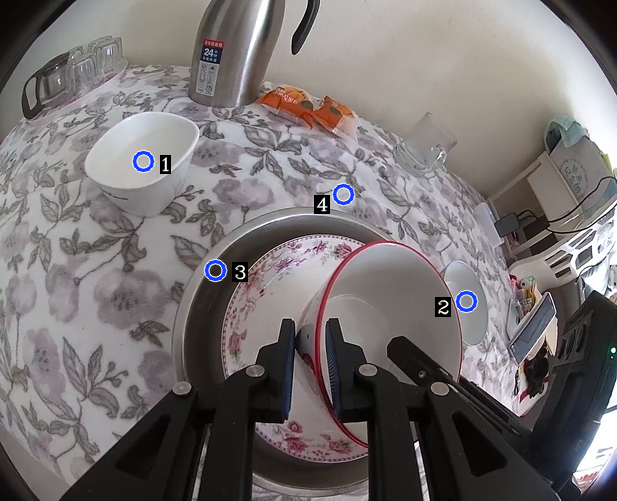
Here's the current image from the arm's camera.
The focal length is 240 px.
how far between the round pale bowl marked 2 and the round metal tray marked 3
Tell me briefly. About 32.2 cm apart.
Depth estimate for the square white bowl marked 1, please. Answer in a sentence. It's 21.1 cm away.
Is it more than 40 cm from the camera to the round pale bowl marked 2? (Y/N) N
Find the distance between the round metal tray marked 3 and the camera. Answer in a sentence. The depth is 15.1 cm.
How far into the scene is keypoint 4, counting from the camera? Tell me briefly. 30.7 cm.
